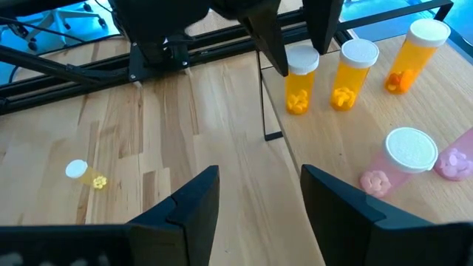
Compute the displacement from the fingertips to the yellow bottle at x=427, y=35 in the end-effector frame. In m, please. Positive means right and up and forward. +0.131, +0.062, +0.099
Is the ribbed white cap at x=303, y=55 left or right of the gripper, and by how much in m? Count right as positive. +0.037
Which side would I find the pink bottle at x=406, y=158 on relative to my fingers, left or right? right
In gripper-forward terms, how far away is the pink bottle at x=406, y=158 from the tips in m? 0.021
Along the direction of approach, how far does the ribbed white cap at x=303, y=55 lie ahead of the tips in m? 0.097
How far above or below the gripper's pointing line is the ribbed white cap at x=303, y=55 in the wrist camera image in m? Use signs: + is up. +0.047
